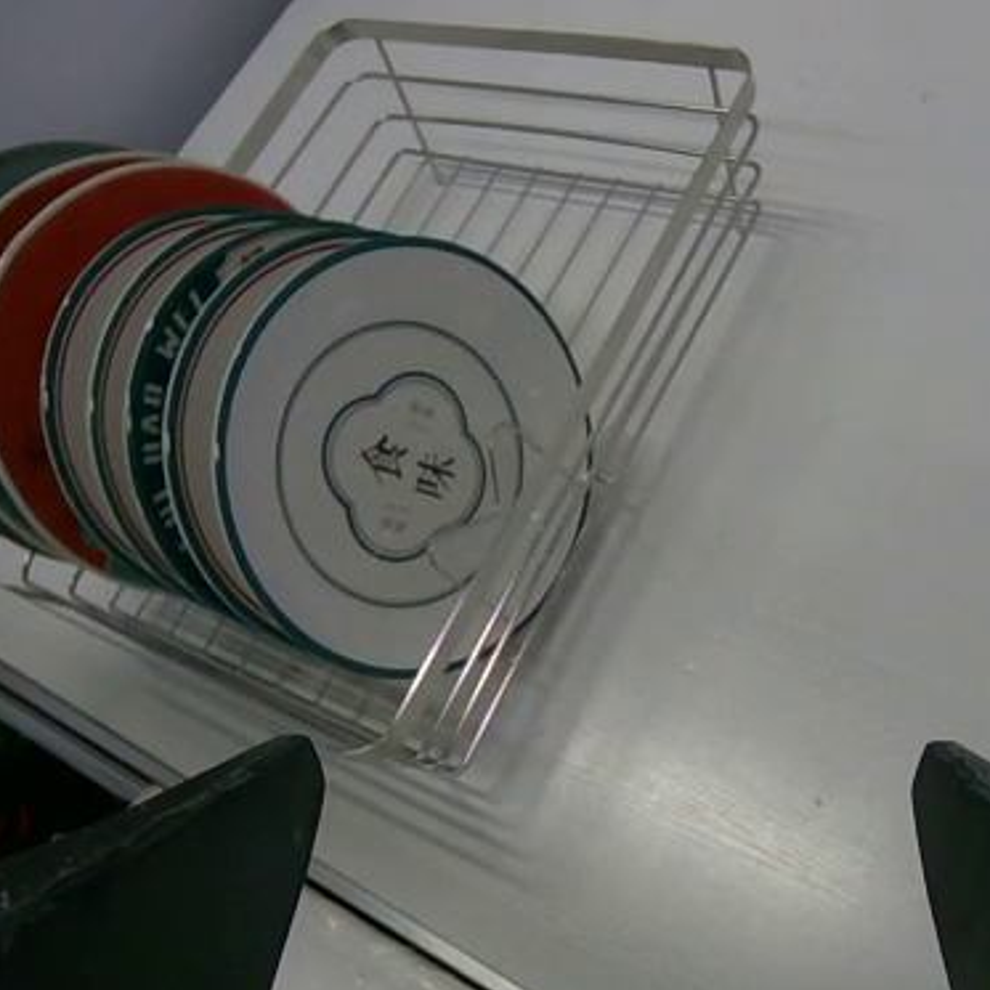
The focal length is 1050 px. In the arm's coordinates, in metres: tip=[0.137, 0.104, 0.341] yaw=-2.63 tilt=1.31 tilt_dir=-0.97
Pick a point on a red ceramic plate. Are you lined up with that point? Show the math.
Red ceramic plate: at (49, 256)
Where the gripper would land if lowered straight down: (887, 987)
Error right in the image ≈ -0.311 m
Error up in the image ≈ 0.292 m
Image right, in the arm's axes = (cos(yaw), sin(yaw)) = (cos(-2.63), sin(-2.63)) = (-0.872, -0.490)
Image up, in the arm's axes = (-sin(yaw), cos(yaw)) = (0.490, -0.872)
Move = error right * image right + error up * image up = -0.311 * (-0.872, -0.490) + 0.292 * (0.490, -0.872) = (0.414, -0.102) m
New position = tip + move = (0.137, 0.104) + (0.414, -0.102) = (0.551, 0.002) m
Distance to move = sqrt(0.414^2 + (-0.102)^2) = 0.426 m
Lined up (within 0.02 m)? 0.426 >= 0.02, so no
